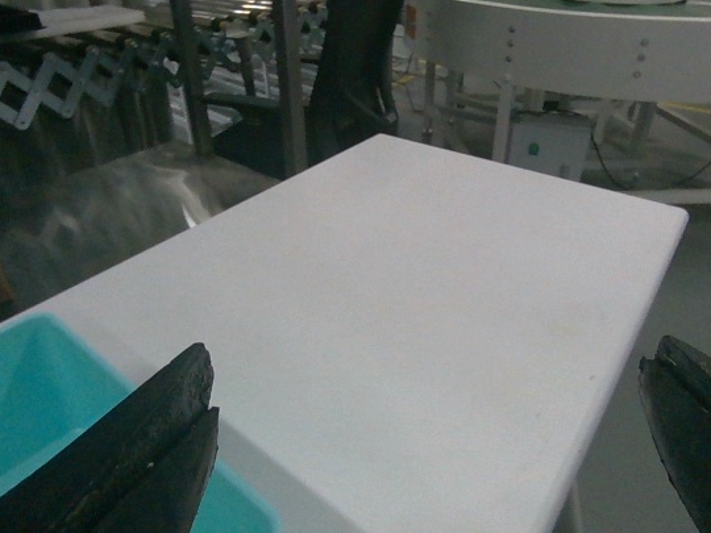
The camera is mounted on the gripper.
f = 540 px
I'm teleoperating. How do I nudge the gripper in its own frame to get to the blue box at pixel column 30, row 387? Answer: 245 millimetres left, 200 millimetres down, 177 millimetres forward
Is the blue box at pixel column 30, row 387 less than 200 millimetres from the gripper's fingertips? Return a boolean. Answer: False
